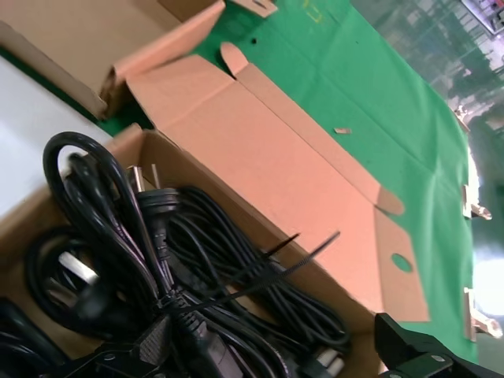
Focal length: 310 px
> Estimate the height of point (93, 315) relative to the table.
It's 1.4 inches up.
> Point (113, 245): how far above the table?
It's 2.8 inches up.
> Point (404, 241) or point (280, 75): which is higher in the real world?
It's point (404, 241).
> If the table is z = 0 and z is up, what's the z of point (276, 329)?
Its height is 0.6 inches.
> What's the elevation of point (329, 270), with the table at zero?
It's 2.0 inches up.
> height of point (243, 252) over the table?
Its height is 1.2 inches.
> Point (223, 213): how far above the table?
Its height is 1.4 inches.
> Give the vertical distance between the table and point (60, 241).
Its height is 1.3 inches.
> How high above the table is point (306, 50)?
Its height is 0.0 inches.
